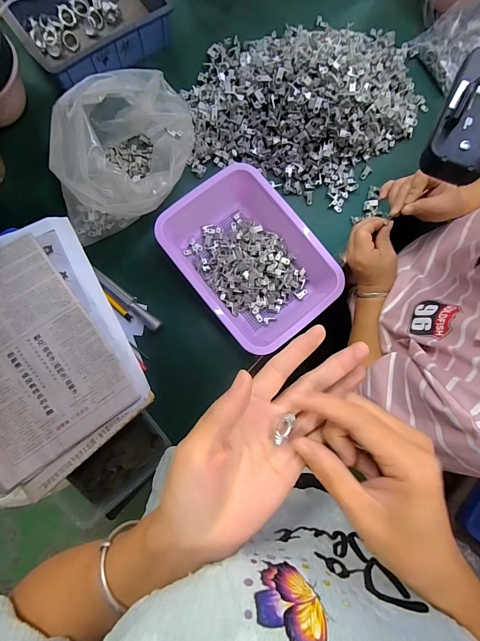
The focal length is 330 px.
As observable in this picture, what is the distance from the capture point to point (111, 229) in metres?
0.562

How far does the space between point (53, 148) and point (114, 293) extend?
21.2 centimetres

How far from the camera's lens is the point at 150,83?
45.9 centimetres

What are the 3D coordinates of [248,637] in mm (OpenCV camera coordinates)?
(4, 146, 152)

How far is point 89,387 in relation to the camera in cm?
43.7

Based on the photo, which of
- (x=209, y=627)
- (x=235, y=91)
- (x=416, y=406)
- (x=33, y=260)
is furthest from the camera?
(x=235, y=91)

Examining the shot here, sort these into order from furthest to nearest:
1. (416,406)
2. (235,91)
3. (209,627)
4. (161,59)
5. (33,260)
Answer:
1. (161,59)
2. (235,91)
3. (33,260)
4. (416,406)
5. (209,627)

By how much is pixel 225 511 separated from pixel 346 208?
0.554 m

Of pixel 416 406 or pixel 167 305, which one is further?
pixel 167 305

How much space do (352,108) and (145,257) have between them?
429mm

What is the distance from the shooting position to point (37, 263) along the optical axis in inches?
17.62

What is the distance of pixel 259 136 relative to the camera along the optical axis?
0.576m

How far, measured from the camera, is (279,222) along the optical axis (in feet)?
1.809

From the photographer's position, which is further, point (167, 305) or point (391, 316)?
point (167, 305)

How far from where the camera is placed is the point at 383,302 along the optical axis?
48.6 centimetres

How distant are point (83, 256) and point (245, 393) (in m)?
0.400

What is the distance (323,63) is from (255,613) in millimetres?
684

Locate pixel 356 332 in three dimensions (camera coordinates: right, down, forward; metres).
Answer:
(0.182, 0.018, 0.514)

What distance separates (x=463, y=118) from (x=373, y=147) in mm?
396

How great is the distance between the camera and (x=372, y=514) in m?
0.181

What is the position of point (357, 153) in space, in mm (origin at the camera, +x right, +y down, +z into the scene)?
(213, -305, 603)

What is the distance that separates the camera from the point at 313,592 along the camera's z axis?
0.178m

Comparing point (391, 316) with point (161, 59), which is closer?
point (391, 316)
